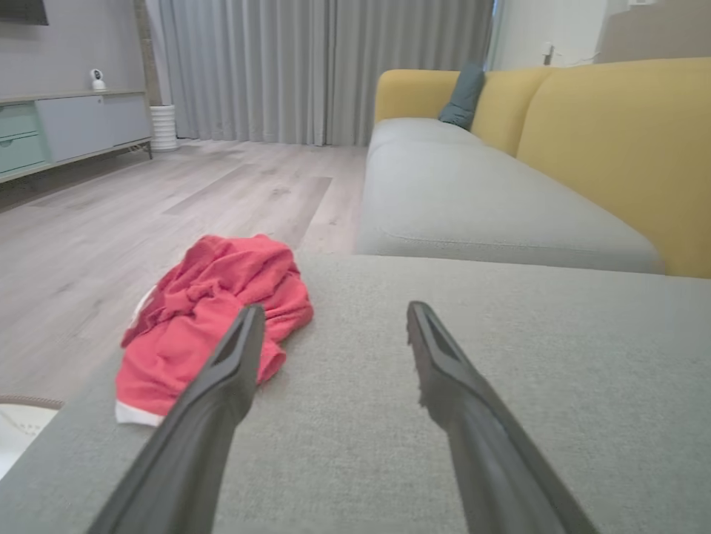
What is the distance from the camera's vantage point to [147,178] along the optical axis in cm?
226.3

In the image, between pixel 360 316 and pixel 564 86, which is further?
pixel 564 86

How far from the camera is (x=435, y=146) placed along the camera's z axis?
145.8 centimetres

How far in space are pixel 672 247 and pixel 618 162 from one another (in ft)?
0.966

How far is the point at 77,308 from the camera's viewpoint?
96.9 cm

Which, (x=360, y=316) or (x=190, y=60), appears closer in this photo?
(x=360, y=316)

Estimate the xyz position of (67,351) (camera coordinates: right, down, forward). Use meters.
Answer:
(-0.694, 0.202, 0.809)

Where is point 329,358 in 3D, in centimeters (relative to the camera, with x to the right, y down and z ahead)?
(-2.2, 7.8, 30.3)

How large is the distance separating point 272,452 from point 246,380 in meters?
0.174

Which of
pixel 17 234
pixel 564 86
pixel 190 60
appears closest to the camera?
pixel 564 86

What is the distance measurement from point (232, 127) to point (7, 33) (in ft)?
6.502

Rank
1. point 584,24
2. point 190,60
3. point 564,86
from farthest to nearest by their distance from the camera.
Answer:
1. point 190,60
2. point 584,24
3. point 564,86

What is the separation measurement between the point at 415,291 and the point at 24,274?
1382 mm

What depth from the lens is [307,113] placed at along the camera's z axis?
3.602 meters

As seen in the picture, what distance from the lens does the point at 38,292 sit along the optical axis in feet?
3.365

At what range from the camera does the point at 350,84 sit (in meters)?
3.514

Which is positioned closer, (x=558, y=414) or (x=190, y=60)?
(x=558, y=414)

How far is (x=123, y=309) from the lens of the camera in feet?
3.200

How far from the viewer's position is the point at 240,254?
12.72 inches

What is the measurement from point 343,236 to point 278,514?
1381 mm

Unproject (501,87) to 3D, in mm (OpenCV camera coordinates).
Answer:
(724, -893, 1870)

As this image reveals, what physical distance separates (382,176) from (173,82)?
3.514m

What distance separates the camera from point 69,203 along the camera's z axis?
176.9cm
